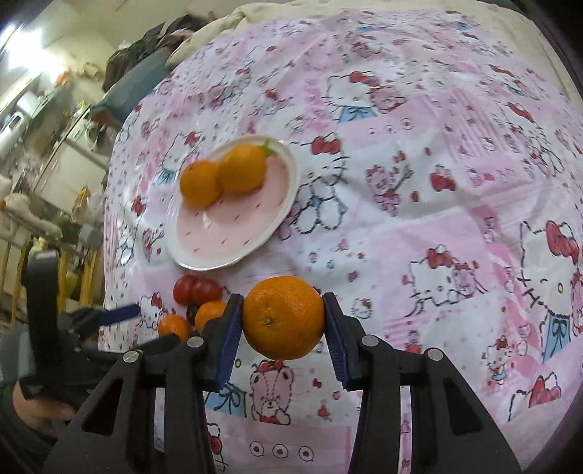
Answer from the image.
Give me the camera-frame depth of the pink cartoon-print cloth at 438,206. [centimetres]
17.2

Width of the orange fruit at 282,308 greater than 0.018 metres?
yes

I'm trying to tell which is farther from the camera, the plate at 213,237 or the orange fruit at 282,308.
plate

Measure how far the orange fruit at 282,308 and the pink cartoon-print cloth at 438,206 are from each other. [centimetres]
17.5

